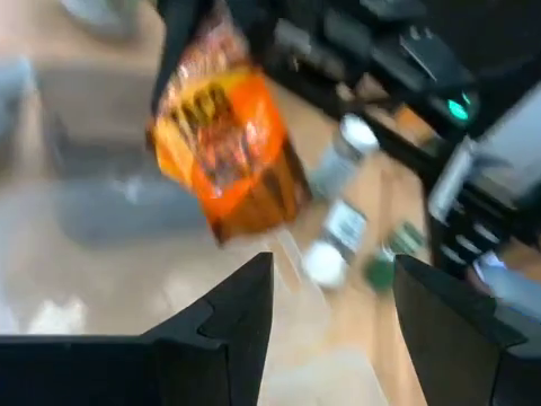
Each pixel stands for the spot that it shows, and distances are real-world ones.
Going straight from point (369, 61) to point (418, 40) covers 996 mm.
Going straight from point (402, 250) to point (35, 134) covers 403 mm.
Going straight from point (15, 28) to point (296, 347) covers 470 mm.
